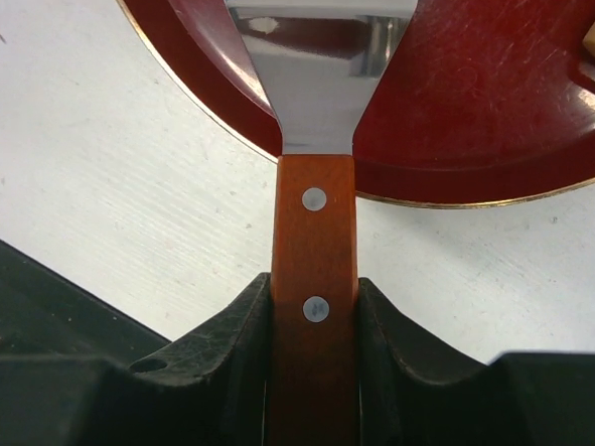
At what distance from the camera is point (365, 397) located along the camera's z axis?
94mm

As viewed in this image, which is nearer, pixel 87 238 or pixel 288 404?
pixel 288 404

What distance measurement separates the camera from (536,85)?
0.190 m

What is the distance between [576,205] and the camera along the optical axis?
212 millimetres

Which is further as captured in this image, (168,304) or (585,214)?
(168,304)

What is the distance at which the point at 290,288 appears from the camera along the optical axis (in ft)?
0.388

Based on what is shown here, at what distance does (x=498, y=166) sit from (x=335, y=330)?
13.5cm

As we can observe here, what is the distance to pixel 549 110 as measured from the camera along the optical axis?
0.192 meters

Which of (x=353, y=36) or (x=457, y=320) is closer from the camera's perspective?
(x=353, y=36)

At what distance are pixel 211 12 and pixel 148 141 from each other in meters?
0.077

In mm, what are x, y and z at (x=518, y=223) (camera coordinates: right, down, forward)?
(116, 0, 222)

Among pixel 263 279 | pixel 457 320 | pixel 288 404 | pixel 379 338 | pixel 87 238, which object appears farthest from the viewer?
pixel 87 238

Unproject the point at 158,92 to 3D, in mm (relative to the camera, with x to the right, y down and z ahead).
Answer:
(-72, -68, 232)

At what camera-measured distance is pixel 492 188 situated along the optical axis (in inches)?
7.86

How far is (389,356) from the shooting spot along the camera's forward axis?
7.8cm

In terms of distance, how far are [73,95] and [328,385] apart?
214 millimetres

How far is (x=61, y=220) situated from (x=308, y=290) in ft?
0.717

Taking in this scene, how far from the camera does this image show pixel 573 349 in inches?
9.61

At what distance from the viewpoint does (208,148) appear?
239 millimetres

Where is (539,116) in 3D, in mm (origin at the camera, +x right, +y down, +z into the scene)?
(111, -49, 194)

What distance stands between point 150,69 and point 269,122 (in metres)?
0.070

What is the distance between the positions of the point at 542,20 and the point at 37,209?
29.2 cm

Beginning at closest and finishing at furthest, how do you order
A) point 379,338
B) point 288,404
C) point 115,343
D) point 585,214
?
point 379,338, point 288,404, point 585,214, point 115,343
